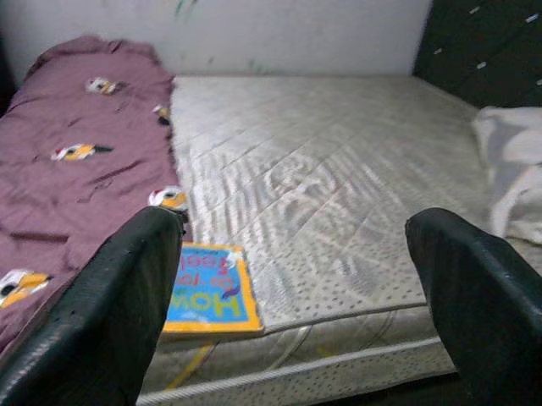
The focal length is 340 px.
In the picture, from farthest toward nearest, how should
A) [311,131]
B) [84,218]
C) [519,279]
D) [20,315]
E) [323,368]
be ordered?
[311,131] → [84,218] → [323,368] → [20,315] → [519,279]

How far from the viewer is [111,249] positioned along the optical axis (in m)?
0.070

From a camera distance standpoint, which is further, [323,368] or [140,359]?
[323,368]

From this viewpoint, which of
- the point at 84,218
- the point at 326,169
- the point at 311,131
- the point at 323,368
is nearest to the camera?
the point at 323,368

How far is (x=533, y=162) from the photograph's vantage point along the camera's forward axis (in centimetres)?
74.7

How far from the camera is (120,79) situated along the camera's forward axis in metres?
1.213

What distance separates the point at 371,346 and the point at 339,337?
64mm

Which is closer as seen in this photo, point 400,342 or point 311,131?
point 400,342

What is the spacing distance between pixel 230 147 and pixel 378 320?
600mm

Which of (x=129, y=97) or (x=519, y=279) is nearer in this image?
(x=519, y=279)

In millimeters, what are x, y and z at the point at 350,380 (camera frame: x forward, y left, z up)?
(546, -128, -287)

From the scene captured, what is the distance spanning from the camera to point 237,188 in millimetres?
786

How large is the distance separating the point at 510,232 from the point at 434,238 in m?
0.755

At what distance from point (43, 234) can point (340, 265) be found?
51.2 centimetres

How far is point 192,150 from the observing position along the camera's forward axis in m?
0.920

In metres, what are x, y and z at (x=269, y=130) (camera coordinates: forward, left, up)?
(1.058, 0.001, 0.217)

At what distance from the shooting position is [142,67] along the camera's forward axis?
127.4 cm

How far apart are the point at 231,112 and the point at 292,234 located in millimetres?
630

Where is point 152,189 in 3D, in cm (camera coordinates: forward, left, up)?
(72.6, 24.8, 2.5)

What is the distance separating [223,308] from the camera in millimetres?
501

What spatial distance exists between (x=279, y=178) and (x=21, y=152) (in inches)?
24.53

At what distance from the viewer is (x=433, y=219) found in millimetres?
90

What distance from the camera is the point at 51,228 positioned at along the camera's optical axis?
592mm
